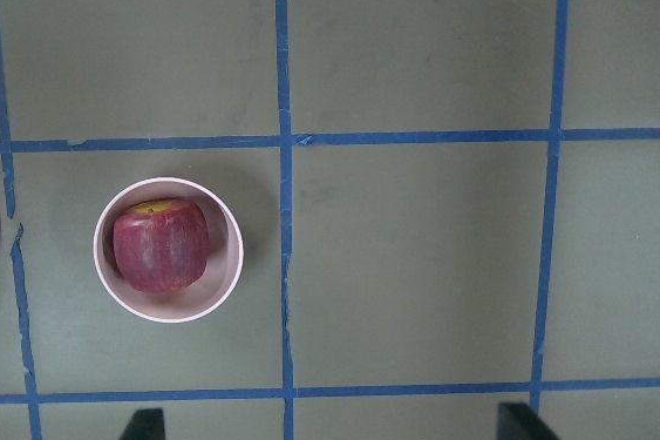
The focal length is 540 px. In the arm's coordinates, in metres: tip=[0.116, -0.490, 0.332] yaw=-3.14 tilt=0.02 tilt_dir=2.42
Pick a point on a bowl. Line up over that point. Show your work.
Bowl: at (223, 281)
Spot straight below the gripper: (297, 243)
Offset right in the picture ≈ -0.065 m
Offset up in the picture ≈ -0.027 m
Picture right, in the arm's axes = (cos(yaw), sin(yaw)) = (cos(-3.14), sin(-3.14)) = (-1.000, -0.002)
Picture up, in the arm's axes = (-sin(yaw), cos(yaw)) = (0.002, -1.000)
Move = offset right · picture right + offset up · picture up = -0.065 · (-1.000, -0.002) + (-0.027) · (0.002, -1.000) = (0.065, 0.027) m
Target = tip + move = (0.116, -0.490) + (0.065, 0.027) = (0.181, -0.463) m
Distance to move = √(0.065² + 0.027²) = 0.070 m
Lined up before the move (within 0.02 m)? 0.070 ≥ 0.02, so no
